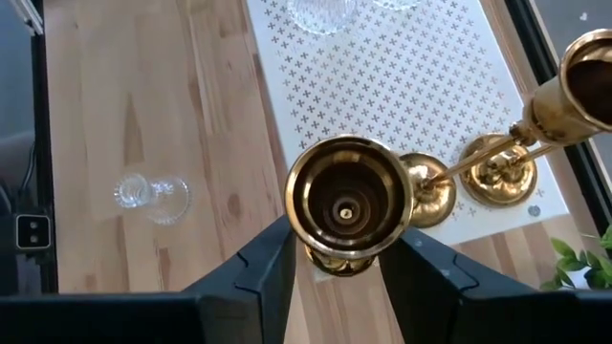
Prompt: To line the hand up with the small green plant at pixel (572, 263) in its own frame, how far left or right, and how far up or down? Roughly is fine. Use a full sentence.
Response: The in-plane displacement from the gripper axis to the small green plant at pixel (572, 263) amounts to 27 cm right and 16 cm down.

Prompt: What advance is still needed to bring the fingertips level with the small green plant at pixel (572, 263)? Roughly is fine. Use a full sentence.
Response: The approach-axis offset between the TCP and the small green plant at pixel (572, 263) is 18 cm.

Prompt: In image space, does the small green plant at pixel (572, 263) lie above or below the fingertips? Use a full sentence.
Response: In the image, the small green plant at pixel (572, 263) is below the fingertips.

